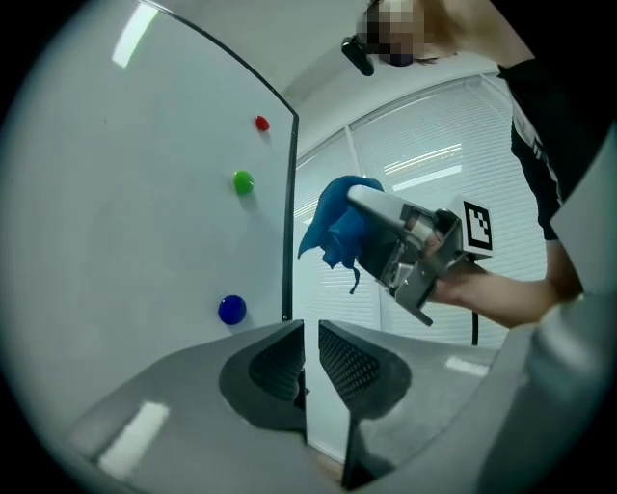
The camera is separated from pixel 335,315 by seventy-two centimetres.
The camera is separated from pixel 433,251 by ten centimetres.
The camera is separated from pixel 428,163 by fifty-one centimetres.
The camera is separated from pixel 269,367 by six centimetres.
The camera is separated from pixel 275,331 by eight centimetres.
